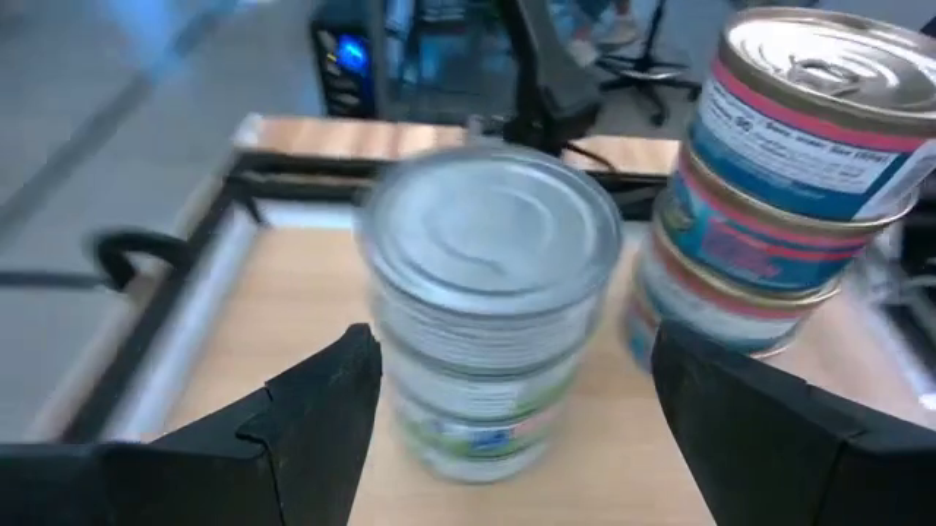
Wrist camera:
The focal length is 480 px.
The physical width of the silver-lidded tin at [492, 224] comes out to 7.8 centimeters.
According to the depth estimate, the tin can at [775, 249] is 17.5 centimeters from the camera.
